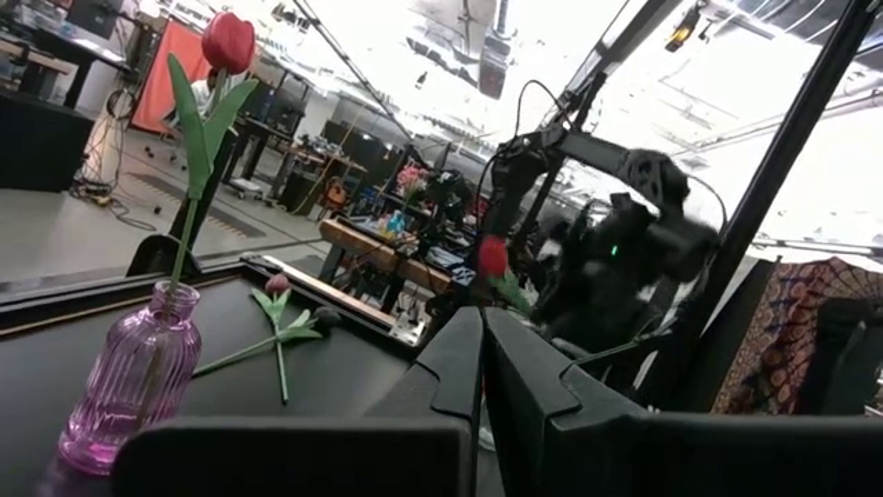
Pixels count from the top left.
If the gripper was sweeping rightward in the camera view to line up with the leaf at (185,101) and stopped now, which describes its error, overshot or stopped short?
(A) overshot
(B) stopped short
A
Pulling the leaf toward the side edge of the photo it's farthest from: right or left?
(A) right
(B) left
A
